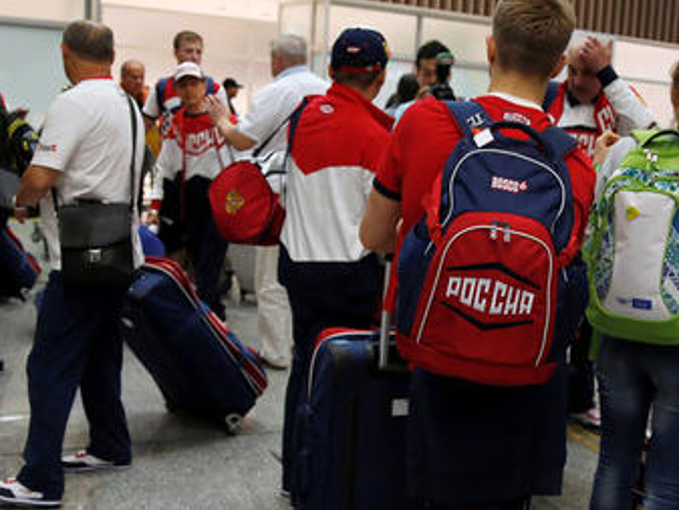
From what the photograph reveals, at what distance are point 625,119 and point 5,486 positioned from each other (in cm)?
276

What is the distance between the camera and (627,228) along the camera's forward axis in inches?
87.8

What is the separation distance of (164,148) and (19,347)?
4.92 feet

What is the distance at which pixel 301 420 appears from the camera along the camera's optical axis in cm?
252

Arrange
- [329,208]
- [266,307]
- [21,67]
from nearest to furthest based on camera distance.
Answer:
[329,208] < [266,307] < [21,67]

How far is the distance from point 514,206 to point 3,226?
4.57 m

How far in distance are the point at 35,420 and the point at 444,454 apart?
2.00m

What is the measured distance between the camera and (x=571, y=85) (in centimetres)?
386

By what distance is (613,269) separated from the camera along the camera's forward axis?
2253mm

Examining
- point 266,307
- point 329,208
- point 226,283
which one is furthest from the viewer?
point 226,283

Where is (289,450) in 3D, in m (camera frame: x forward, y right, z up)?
(3.17, -0.18, -0.70)

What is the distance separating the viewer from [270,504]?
3.40 meters

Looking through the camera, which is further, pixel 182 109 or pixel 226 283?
pixel 226 283

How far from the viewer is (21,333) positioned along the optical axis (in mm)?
5929

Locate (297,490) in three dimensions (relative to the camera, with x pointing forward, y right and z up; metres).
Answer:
(2.52, -0.12, -0.68)

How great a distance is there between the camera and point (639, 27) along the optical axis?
11604mm

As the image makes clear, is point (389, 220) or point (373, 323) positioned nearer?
point (389, 220)

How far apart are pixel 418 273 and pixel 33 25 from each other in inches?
309

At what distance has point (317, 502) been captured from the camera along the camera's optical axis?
248 centimetres

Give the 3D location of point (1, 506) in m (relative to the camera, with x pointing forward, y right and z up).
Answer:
(3.37, -1.23, -0.93)

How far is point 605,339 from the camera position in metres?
2.46

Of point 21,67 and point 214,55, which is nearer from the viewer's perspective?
point 21,67

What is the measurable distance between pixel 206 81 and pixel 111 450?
86.8 inches
